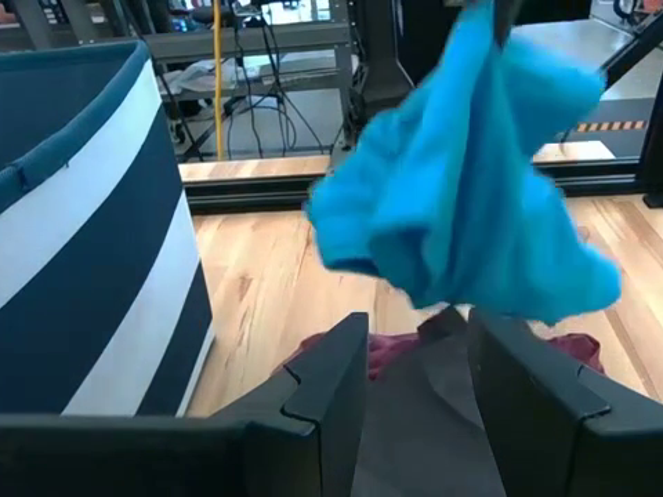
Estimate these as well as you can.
In terms of the image's left and right, which way does the bin located at column 72, row 303 go to reach the dark grey garment located at column 426, row 453?
[1] left
[2] right
2
To be placed on the bin located at column 72, row 303, does the dark grey garment located at column 426, row 453 have to go down or up in the frame?
[1] down
[2] up
2
